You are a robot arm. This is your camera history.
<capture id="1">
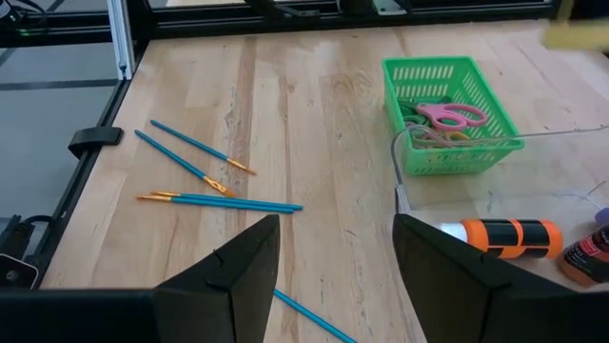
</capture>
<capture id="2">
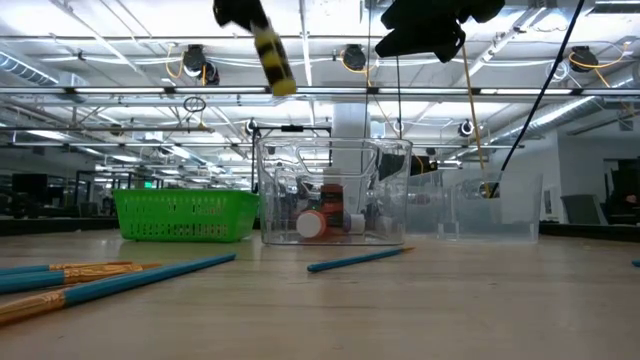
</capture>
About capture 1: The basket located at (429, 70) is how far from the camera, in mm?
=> It's roughly 388 mm from the lens.
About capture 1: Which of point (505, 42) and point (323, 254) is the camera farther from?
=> Point (505, 42) is the more distant one.
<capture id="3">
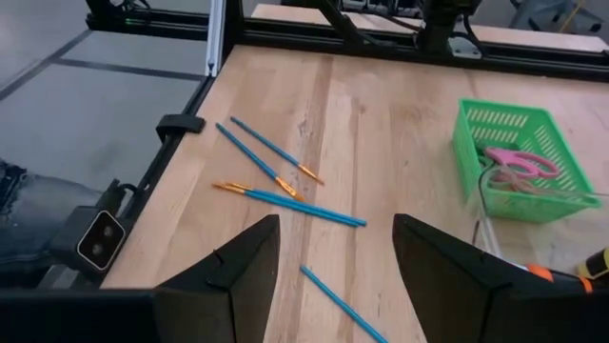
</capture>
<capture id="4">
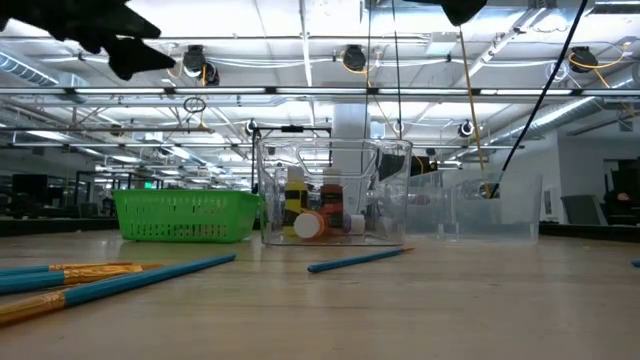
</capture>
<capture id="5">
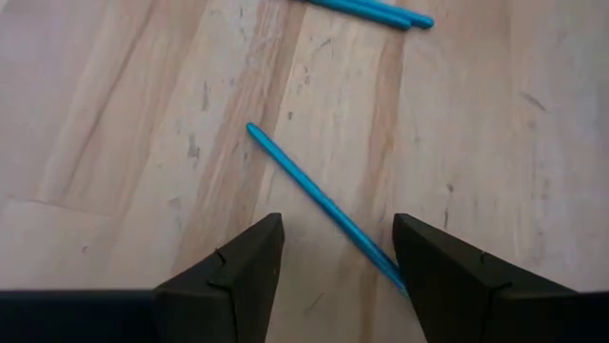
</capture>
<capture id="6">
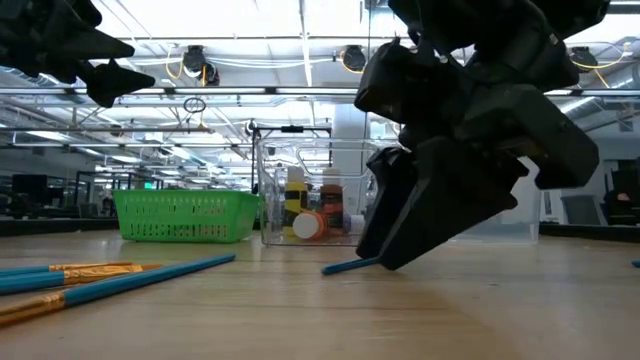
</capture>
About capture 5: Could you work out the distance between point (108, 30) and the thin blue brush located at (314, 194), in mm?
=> Just about 115 mm.
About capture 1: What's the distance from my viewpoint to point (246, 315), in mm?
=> That's 68 mm.
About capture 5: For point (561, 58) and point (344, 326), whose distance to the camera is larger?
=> point (561, 58)
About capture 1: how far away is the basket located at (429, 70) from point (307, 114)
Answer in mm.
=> 164 mm
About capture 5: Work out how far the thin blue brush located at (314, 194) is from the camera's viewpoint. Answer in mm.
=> It's 113 mm away.
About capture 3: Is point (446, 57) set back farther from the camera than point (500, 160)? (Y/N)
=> Y
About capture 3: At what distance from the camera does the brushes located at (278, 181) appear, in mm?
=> It's about 367 mm away.
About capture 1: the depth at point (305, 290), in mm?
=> About 271 mm.
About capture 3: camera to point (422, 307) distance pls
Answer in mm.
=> Depth: 85 mm.
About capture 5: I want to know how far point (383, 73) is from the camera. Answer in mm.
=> Its depth is about 127 mm.
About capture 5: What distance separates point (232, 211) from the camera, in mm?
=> Roughly 113 mm from the viewpoint.
